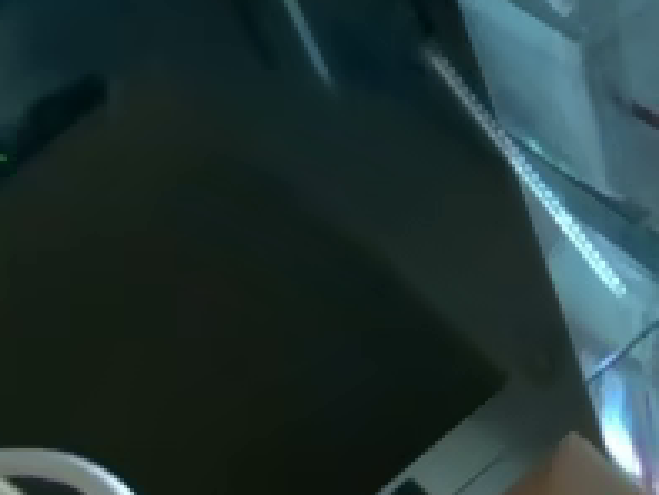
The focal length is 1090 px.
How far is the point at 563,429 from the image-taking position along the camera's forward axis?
115.3cm

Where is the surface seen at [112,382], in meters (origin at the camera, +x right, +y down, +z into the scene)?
(-0.157, 0.097, 0.765)

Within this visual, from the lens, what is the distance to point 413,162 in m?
0.824

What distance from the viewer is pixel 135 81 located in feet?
2.138

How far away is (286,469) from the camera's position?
0.940 m

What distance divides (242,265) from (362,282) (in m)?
0.123

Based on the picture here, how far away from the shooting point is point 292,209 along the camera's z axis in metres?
0.782

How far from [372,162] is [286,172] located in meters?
0.075

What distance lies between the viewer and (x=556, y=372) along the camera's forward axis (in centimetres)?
109.4

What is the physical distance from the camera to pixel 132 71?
2.119 feet

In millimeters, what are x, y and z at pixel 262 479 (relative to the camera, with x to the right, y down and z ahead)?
(-59, 200, 926)

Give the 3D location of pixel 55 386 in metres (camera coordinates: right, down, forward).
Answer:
(-0.190, 0.096, 0.732)

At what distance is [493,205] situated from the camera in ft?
2.981

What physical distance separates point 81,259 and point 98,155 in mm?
74

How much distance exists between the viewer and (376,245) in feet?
2.807
